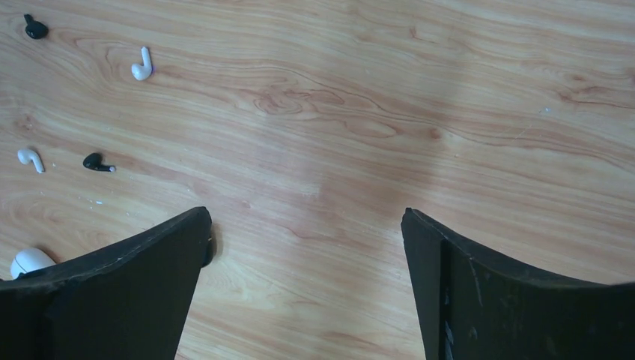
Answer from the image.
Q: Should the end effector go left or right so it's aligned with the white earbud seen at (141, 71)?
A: Left
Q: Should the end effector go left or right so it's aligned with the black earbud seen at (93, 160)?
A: Left
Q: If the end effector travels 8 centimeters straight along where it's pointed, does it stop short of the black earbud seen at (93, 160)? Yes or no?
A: Yes
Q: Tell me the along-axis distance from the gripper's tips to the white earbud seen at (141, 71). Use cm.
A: About 19.6 centimeters
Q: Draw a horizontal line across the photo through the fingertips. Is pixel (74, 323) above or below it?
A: Below
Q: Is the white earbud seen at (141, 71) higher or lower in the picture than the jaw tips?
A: Higher
